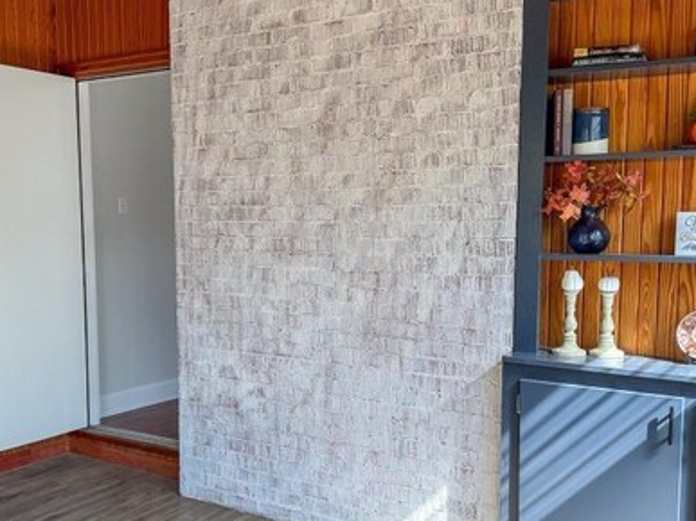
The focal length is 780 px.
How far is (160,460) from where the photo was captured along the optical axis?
4.11m

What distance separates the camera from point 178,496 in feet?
12.4

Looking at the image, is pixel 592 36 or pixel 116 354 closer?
pixel 592 36

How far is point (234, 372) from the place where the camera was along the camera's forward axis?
11.7ft

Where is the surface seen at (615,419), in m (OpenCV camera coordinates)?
(0.88, 0.53, 2.58)

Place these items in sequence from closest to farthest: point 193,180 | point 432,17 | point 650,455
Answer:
point 650,455, point 432,17, point 193,180

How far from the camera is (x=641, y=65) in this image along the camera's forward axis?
2.64m

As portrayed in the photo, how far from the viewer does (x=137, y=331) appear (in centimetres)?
528

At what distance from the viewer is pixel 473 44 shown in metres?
2.91

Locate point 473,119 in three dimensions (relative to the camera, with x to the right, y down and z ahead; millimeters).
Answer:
(461, -515, 2919)

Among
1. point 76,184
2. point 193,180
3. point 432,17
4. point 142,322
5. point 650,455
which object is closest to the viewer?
point 650,455

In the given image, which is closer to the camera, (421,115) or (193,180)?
(421,115)

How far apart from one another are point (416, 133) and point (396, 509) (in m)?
1.50

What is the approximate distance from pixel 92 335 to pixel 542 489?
2.85 meters

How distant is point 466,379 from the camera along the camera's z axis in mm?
2968

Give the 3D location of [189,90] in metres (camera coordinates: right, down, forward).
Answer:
(-0.73, -0.78, 3.65)

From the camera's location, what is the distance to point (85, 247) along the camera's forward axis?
4.49 meters

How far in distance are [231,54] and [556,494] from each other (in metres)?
2.28

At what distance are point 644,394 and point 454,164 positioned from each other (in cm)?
106

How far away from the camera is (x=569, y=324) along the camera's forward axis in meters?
2.84

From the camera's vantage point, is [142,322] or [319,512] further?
[142,322]

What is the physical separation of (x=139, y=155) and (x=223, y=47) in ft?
6.37

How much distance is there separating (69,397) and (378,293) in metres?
2.17
